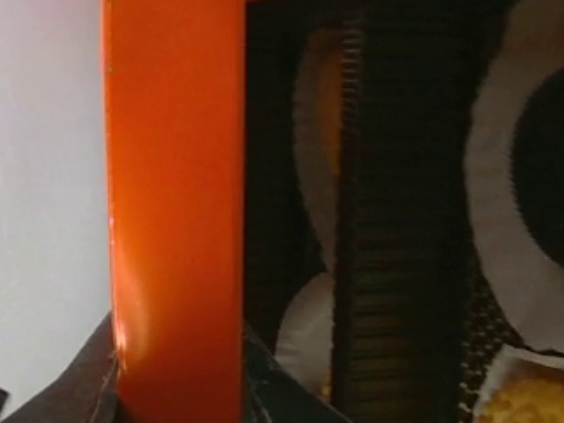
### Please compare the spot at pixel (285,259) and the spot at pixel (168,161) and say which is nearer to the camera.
the spot at pixel (168,161)

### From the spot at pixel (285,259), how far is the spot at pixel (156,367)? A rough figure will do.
23 cm

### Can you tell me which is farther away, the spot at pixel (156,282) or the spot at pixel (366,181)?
the spot at pixel (366,181)

